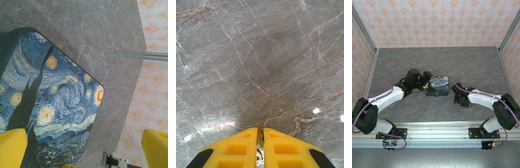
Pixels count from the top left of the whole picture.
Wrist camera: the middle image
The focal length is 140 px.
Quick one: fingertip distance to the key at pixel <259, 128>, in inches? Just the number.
0.2

